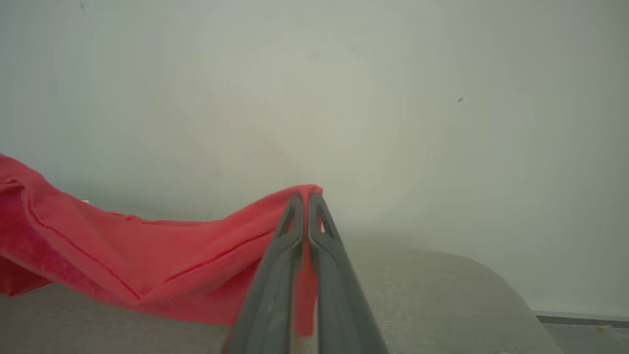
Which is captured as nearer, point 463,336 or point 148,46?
point 463,336

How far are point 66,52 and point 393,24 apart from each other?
504 mm

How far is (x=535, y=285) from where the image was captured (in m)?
0.565

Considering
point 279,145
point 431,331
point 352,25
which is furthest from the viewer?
point 279,145

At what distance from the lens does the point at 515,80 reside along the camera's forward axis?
1.157 ft

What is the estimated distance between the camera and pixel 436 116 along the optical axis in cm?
38.4

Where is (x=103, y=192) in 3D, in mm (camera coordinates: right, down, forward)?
(-439, -4, 482)

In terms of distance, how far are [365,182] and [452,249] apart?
0.259 m

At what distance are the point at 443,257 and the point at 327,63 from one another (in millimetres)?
343

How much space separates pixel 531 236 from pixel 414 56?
17.81 inches

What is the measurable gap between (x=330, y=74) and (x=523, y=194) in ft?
1.389

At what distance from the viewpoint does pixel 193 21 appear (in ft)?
1.087

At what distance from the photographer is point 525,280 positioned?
0.561 metres

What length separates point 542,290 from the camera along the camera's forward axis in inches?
22.45

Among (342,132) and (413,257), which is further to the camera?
(342,132)

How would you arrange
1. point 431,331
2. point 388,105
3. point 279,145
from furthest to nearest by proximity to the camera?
point 279,145 > point 388,105 > point 431,331

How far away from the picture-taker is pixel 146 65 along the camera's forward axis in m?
0.363

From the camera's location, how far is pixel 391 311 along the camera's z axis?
0.259 meters

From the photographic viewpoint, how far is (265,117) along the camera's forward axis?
397 mm

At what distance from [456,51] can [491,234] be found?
36.8 centimetres

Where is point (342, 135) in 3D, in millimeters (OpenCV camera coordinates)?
(45, -100, 406)

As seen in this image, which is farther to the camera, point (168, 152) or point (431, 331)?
point (168, 152)

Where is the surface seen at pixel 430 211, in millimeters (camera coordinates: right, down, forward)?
(226, 32, 472)
